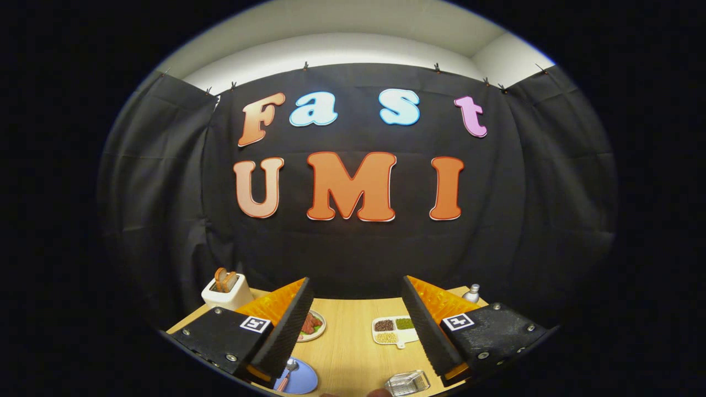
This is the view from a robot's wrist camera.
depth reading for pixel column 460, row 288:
65.2 centimetres
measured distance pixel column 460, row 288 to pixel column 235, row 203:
118.0 centimetres
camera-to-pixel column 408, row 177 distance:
69.9 centimetres
